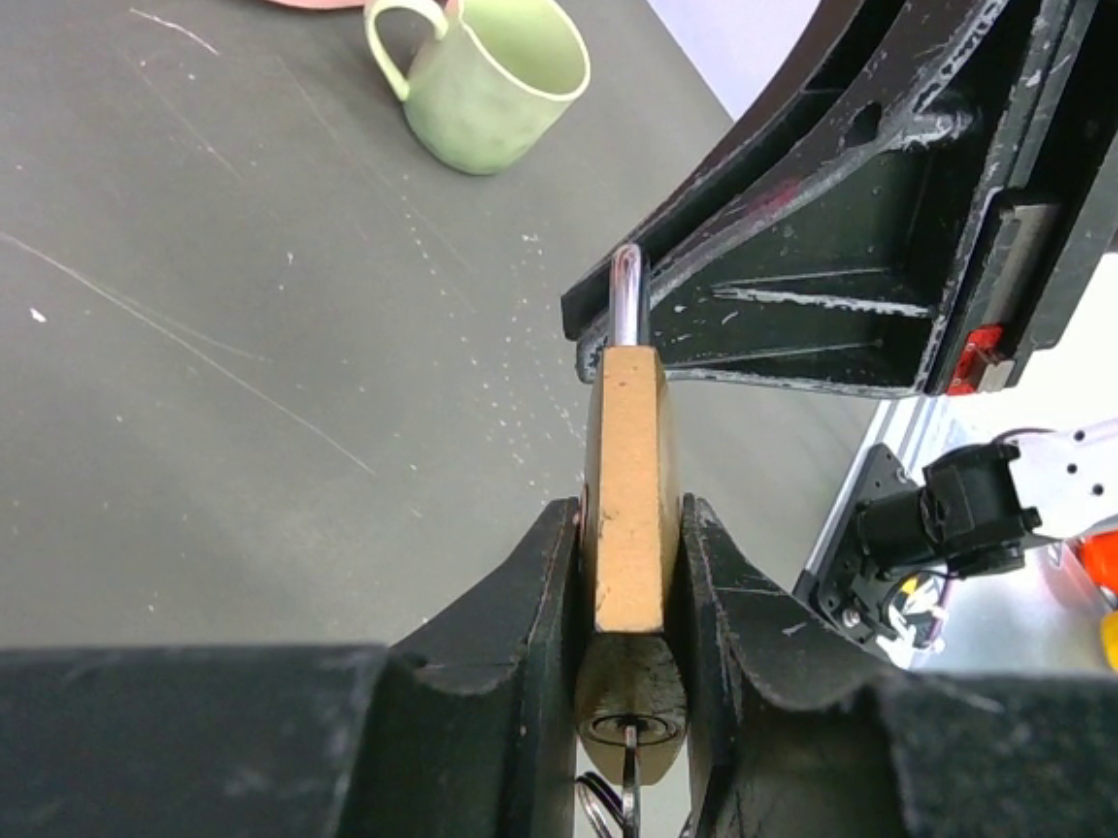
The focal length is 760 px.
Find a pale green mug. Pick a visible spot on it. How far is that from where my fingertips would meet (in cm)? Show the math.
Where the fingertips would meet: pixel (633, 518), depth ≈ 14.9 cm
Pale green mug: pixel (499, 70), depth ≈ 40.9 cm
Forward = object depth - fingertip depth = 40.9 - 14.9 = 26.0 cm
Right of the fingertips ≈ -7.1 cm
Down from the fingertips ≈ -20.9 cm
Total distance = √(forward² + right² + down²) = √(26.0² + (-7.1)² + (-20.9)²) = 34.1 cm
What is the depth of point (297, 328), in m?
0.381
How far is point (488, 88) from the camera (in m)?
0.420
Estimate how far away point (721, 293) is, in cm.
16.8
